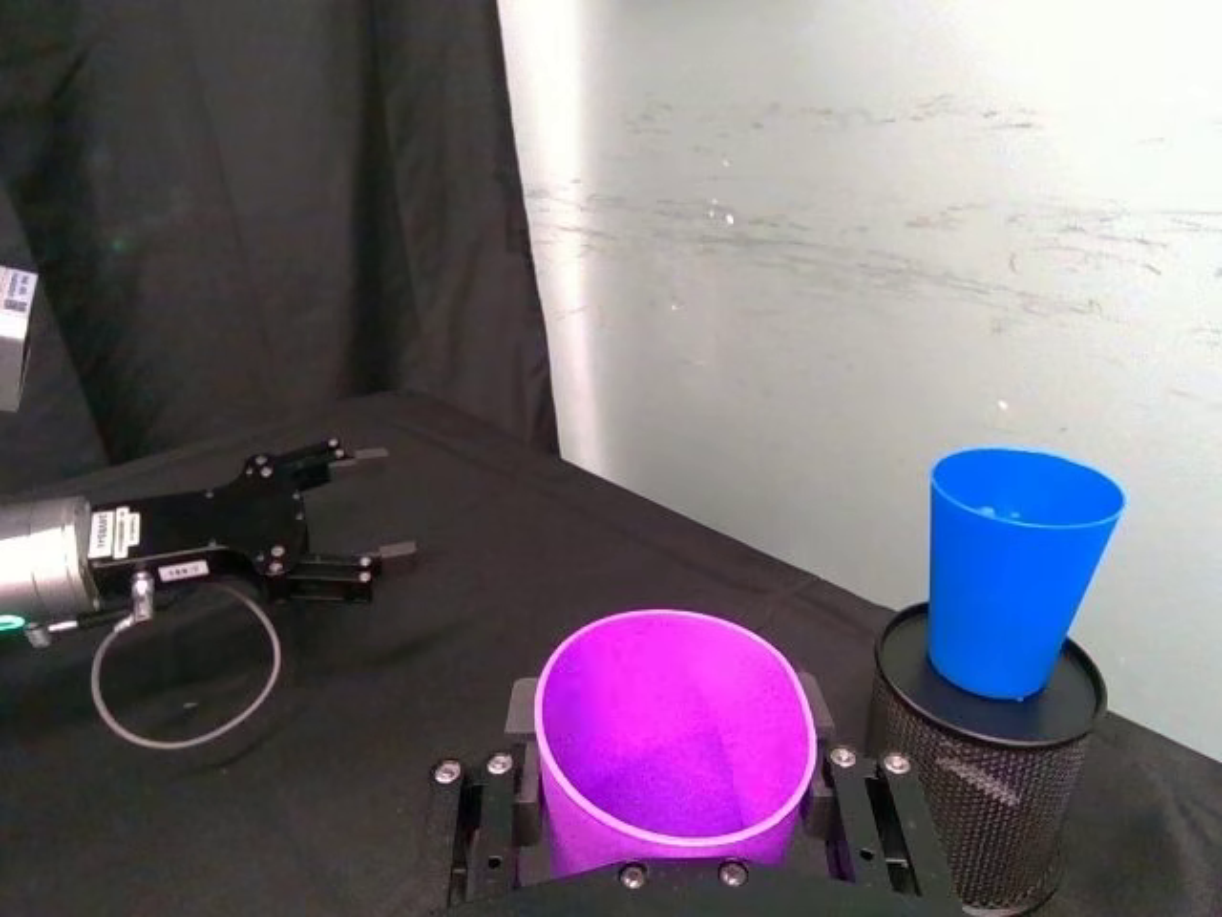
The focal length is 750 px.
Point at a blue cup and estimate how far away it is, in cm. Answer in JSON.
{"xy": [1028, 535], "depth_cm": 24.5}
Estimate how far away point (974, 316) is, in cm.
67.7
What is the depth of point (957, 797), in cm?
28.1
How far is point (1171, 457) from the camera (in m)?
0.599
